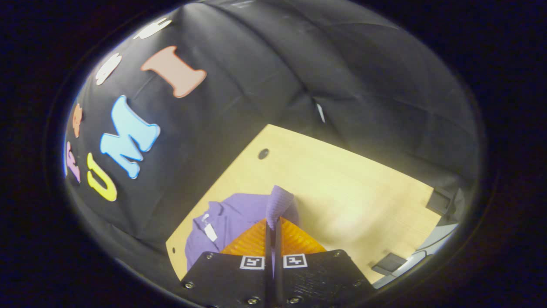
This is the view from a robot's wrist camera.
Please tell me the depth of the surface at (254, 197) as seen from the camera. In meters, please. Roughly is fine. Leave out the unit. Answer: 0.43
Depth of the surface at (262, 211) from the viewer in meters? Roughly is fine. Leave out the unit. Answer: 0.37
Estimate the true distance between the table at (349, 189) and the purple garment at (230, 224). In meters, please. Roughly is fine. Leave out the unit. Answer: 0.39
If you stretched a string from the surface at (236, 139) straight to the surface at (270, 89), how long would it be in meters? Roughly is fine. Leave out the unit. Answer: 0.31
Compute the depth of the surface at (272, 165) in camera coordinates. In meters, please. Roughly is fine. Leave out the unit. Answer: 0.50
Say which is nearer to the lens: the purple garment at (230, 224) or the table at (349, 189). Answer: table
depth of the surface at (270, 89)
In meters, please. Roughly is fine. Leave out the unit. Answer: 0.57
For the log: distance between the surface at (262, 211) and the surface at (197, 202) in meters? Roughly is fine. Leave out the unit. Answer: 0.48
